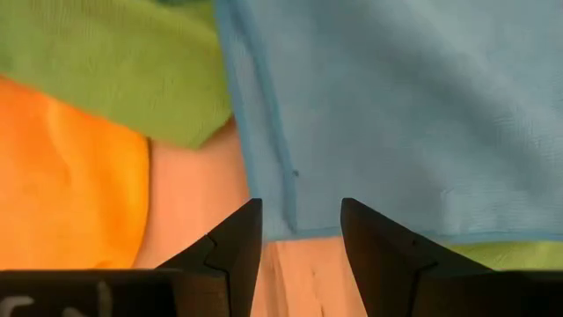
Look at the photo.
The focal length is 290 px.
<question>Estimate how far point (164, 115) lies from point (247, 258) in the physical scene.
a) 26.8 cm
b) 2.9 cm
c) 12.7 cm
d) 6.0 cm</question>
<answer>c</answer>
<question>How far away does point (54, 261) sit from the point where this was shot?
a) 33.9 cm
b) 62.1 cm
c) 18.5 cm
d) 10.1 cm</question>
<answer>c</answer>
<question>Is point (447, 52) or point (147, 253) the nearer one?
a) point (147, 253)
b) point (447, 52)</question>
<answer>b</answer>
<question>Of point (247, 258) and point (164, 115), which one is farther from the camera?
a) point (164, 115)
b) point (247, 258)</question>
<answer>a</answer>
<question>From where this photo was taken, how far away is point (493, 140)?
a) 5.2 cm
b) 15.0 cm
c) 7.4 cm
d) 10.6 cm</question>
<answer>b</answer>
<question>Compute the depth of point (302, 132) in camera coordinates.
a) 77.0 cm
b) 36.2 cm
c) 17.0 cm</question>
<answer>c</answer>
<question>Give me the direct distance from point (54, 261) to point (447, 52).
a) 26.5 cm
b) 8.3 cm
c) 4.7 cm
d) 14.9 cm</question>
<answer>a</answer>
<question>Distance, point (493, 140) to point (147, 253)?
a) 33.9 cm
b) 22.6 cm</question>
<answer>b</answer>
